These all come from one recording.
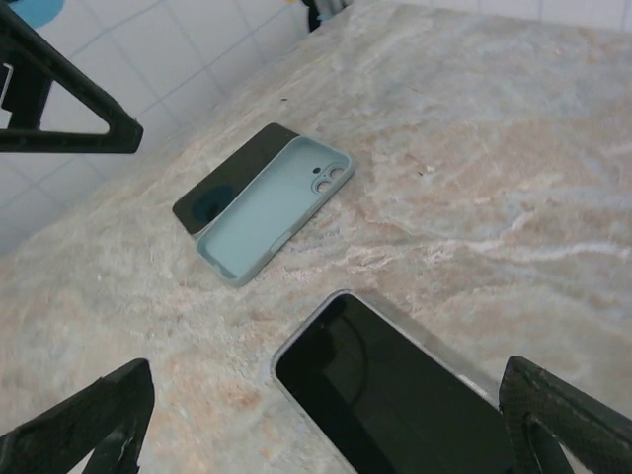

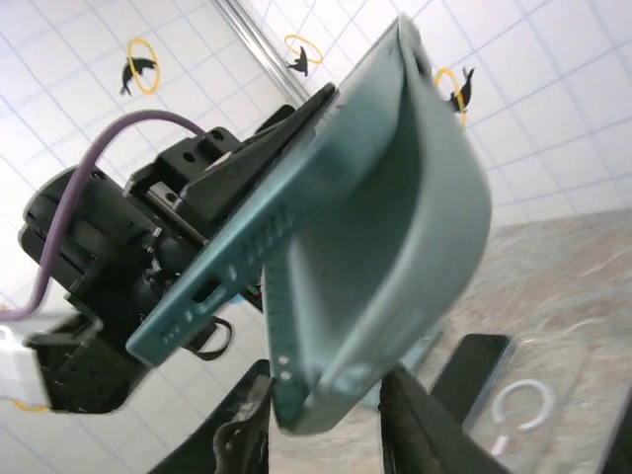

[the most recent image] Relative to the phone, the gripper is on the left.
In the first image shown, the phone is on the left.
